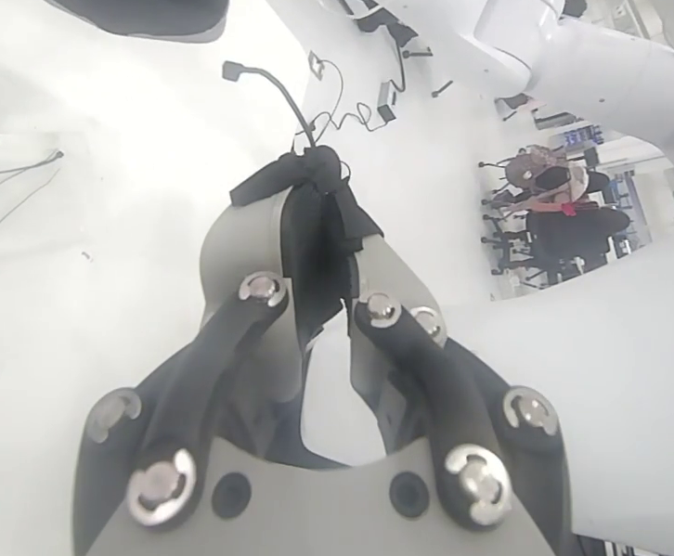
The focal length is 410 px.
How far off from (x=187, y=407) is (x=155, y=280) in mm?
401

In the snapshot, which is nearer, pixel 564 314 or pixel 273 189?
pixel 273 189

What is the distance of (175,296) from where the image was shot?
0.456 m

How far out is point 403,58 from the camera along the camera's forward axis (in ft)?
9.712

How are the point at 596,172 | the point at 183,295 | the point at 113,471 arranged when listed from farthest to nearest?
the point at 596,172
the point at 183,295
the point at 113,471

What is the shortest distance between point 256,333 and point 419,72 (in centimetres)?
365.9

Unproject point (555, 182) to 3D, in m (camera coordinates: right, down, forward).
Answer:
(2.126, -0.964, 3.936)

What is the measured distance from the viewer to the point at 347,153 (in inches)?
82.87

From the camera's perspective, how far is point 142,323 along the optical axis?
423 mm

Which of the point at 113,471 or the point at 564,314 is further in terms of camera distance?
the point at 564,314

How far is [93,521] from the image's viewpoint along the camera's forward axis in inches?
2.71

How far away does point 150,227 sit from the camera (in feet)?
1.429

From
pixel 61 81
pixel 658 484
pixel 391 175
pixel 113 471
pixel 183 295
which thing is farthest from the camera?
pixel 391 175

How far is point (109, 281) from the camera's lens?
0.397 m

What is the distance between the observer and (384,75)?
2.616m

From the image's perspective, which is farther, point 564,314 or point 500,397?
point 564,314

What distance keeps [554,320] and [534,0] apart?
0.939 ft

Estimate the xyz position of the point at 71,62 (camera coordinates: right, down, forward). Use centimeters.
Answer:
(-26.3, -21.5, 37.3)

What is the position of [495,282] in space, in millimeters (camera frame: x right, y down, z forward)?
(1556, -7, 4163)

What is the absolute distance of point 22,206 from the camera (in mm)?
339

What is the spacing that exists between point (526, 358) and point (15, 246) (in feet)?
1.480

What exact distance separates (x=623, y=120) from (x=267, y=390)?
445mm

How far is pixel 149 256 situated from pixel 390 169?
2.251 meters
